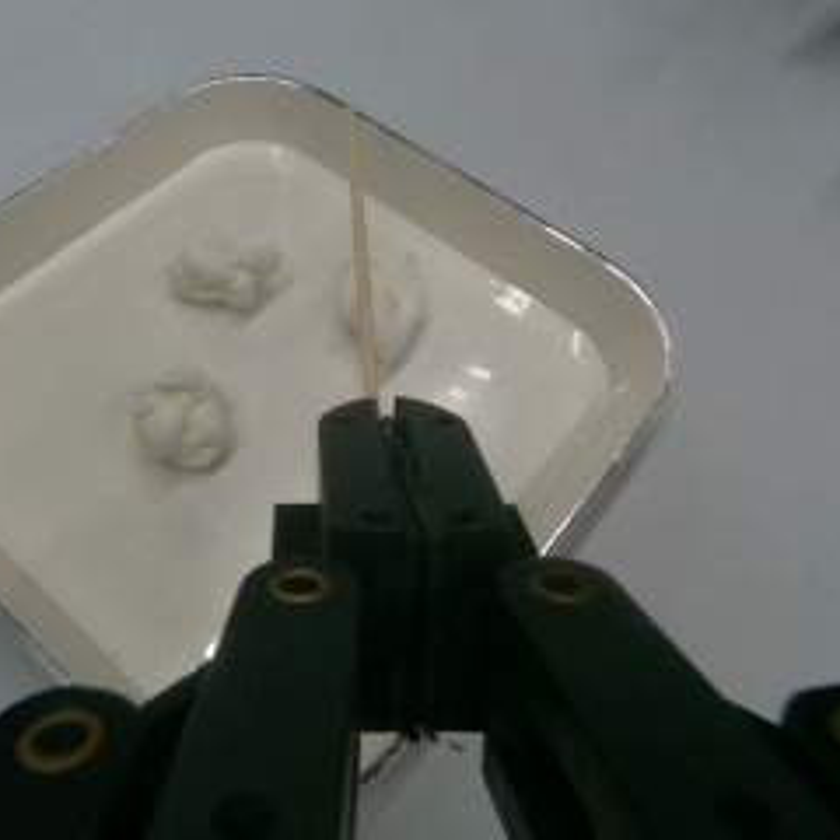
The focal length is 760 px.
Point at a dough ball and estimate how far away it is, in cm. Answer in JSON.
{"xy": [180, 418], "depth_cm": 16.1}
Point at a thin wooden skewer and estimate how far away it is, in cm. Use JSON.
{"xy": [355, 180], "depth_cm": 21.1}
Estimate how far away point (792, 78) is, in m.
0.255
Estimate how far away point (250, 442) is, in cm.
17.4
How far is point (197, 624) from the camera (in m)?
0.153
